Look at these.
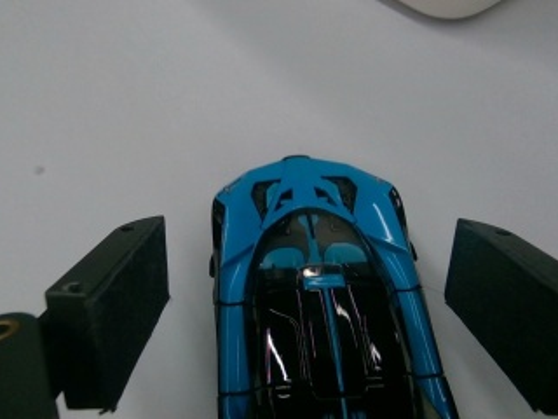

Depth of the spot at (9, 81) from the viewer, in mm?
About 199 mm.
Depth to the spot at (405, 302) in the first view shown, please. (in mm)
About 113 mm.
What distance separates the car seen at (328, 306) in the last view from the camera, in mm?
About 107 mm.
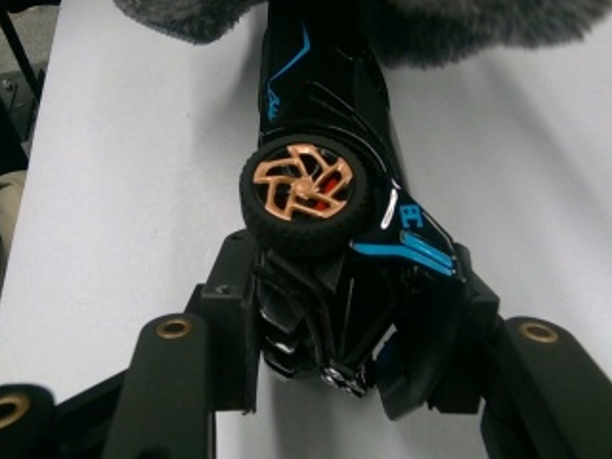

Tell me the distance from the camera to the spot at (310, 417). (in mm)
About 114 mm.
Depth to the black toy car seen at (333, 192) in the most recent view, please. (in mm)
About 75 mm.
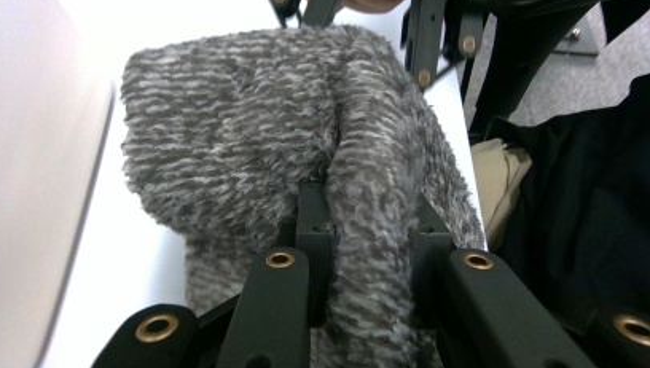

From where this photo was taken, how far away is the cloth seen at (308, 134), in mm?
About 95 mm.
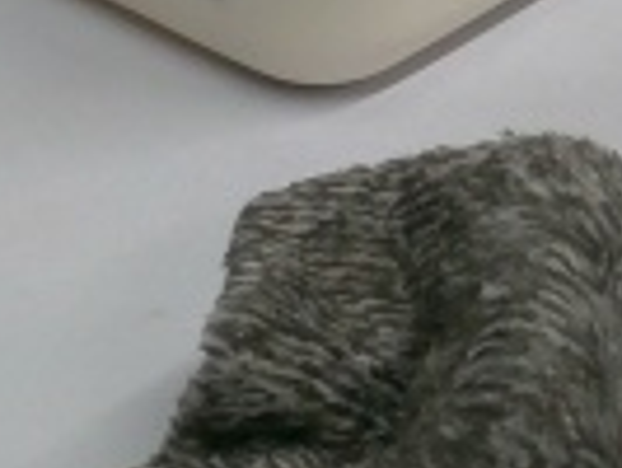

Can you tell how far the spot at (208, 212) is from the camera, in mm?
About 263 mm.
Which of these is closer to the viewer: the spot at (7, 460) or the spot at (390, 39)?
The spot at (7, 460).
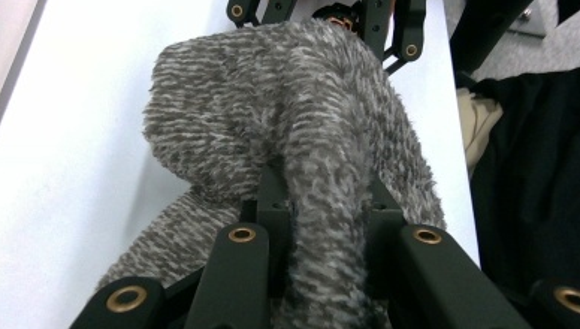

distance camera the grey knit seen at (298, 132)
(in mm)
About 85 mm.
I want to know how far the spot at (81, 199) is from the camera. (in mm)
About 174 mm.
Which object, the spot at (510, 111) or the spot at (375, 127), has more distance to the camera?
The spot at (510, 111).
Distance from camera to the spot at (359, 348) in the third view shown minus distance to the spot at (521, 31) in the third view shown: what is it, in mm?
About -313 mm.
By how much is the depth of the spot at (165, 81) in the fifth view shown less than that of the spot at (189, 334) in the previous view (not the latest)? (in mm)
115 mm.
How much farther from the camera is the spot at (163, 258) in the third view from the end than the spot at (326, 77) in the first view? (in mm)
35 mm.
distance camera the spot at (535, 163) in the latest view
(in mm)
About 270 mm.
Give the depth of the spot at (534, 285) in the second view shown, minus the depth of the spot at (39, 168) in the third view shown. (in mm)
-70 mm.
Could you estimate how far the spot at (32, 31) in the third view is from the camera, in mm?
About 193 mm.
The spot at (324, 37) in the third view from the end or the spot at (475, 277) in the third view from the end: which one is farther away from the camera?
The spot at (324, 37) in the third view from the end.
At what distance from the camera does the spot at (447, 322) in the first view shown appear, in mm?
About 134 mm.
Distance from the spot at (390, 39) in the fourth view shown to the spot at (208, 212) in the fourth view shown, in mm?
About 76 mm.
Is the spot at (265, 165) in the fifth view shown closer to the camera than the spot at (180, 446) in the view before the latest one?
Yes.
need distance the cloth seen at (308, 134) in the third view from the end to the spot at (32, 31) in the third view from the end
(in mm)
About 201 mm.
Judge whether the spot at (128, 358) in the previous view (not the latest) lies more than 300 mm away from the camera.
No.
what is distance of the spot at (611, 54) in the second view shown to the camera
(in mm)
About 183 mm.
